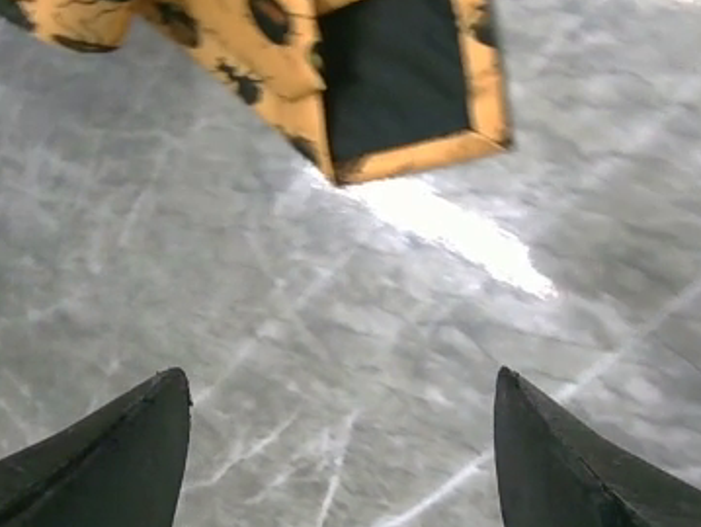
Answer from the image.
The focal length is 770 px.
Q1. i need the depth for the surface at (245,123)
(A) 164 millimeters
(B) 266 millimeters
A1. B

Q2. how far away is the surface at (141,280) from the camera in this shot
(A) 305 millimeters
(B) 139 millimeters
A2. A

Q3. What distance separates the surface at (168,342) from the camera?
(A) 90 millimeters
(B) 302 millimeters
(C) 165 millimeters
(D) 554 millimeters
A3. B

